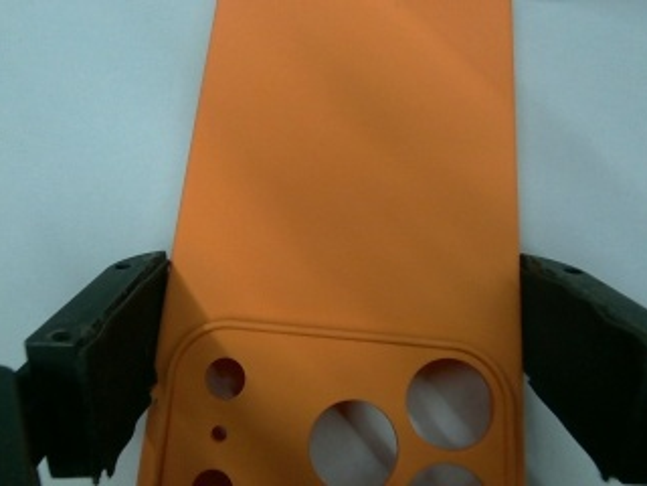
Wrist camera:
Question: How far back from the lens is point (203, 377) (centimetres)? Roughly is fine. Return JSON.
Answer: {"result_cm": 8}

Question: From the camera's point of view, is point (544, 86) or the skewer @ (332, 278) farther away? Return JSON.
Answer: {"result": null}

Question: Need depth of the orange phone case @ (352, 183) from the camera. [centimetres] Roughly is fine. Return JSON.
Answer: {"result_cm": 9}

